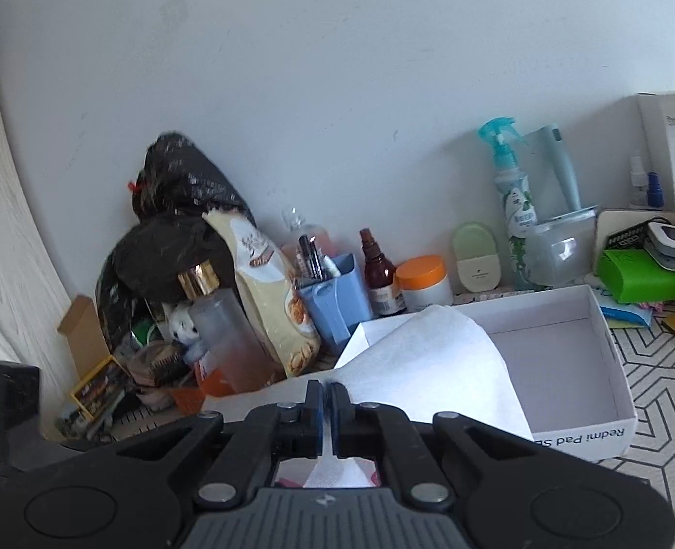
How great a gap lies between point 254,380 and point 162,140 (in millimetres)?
369

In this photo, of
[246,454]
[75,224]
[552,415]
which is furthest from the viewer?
[75,224]

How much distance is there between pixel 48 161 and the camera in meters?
0.687

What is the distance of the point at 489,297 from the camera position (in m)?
0.415

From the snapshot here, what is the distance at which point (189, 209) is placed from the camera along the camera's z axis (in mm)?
479

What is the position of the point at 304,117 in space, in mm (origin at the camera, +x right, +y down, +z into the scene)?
(-44, -215, 464)

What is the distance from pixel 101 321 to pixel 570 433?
2.025ft

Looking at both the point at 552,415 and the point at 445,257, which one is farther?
the point at 445,257

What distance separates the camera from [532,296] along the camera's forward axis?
13.00 inches

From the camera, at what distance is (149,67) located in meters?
0.498

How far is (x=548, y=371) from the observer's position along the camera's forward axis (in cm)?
28.0

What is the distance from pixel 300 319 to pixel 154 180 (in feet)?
1.004

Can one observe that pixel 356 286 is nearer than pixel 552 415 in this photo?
No

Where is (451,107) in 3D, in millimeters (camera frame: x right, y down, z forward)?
(140, -206, 398)

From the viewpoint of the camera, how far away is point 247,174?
52.6 centimetres

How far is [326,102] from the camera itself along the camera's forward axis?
0.445 m

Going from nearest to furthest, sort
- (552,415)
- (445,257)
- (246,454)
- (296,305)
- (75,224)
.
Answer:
1. (246,454)
2. (552,415)
3. (296,305)
4. (445,257)
5. (75,224)

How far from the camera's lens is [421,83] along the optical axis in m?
0.397

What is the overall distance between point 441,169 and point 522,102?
141 millimetres

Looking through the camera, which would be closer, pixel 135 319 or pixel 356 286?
pixel 356 286

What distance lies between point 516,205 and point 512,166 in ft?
0.152

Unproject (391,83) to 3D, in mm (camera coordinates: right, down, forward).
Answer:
(69, -241, 409)

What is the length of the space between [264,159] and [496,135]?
0.320m
